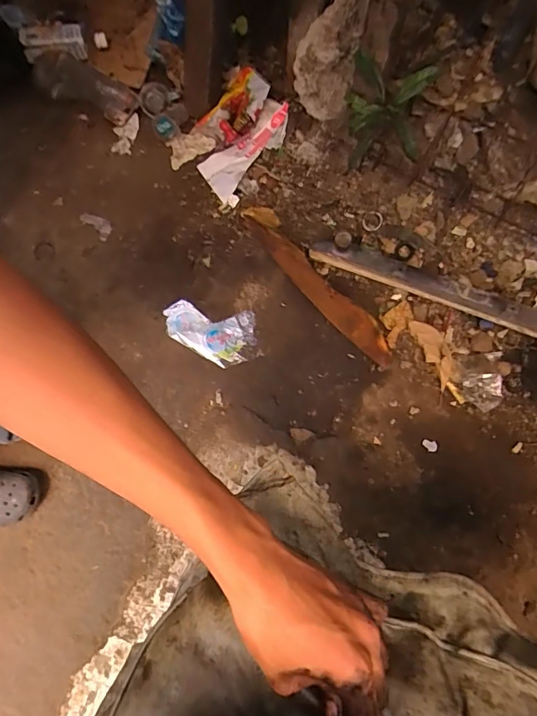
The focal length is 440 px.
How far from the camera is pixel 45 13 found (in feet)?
3.958

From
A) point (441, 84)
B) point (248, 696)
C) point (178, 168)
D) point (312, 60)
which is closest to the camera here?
point (248, 696)

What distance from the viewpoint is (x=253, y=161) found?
1037 mm

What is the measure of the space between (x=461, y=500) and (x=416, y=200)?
1.970 ft

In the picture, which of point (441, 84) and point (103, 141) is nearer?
point (441, 84)

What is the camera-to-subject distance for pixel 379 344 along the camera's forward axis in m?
0.906

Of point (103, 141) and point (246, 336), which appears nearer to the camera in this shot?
point (246, 336)

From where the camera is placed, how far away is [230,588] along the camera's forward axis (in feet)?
0.864

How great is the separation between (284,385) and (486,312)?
0.415 metres

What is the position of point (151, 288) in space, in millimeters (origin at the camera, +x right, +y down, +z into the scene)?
(-255, -152, 973)

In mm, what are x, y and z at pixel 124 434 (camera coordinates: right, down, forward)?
(-85, 45, 258)

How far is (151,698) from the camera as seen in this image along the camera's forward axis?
0.287 m

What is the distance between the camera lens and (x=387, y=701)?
0.931 feet

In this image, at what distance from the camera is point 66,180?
1.055 metres

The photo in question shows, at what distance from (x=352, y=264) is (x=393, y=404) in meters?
0.294

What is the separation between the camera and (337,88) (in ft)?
3.085

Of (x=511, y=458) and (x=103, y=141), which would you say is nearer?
(x=511, y=458)

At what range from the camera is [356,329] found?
903 mm

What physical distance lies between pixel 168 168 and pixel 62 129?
0.278 metres

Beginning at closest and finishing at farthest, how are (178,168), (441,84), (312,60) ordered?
(441,84), (312,60), (178,168)

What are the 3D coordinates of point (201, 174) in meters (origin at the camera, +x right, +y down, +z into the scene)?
(-0.158, -0.429, 1.059)

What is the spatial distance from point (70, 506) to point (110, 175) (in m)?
0.753

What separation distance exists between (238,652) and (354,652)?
0.285 ft
